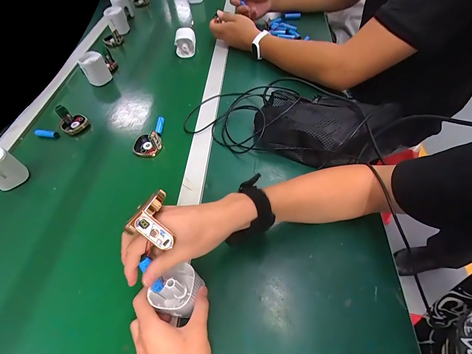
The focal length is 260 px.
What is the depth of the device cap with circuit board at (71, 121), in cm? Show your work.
Edge pixels: (55, 109), (90, 125)
Actual span ~ 8.8 cm
Span in pixels = sqrt((90 - 55)**2 + (125 - 109)**2) = 38 px
Distance from the camera = focal length * actual span / span in pixels = 260 * 8.8 / 38 = 60.2 cm
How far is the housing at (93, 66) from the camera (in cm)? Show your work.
Edge pixels: (85, 52), (105, 84)
Actual span ~ 10.0 cm
Span in pixels = sqrt((105 - 85)**2 + (84 - 52)**2) = 38 px
Distance from the camera = focal length * actual span / span in pixels = 260 * 10.0 / 38 = 68.4 cm
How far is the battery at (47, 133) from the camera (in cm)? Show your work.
Edge pixels: (34, 132), (59, 135)
Actual span ~ 5.8 cm
Span in pixels = sqrt((59 - 34)**2 + (135 - 132)**2) = 25 px
Distance from the camera = focal length * actual span / span in pixels = 260 * 5.8 / 25 = 60.3 cm
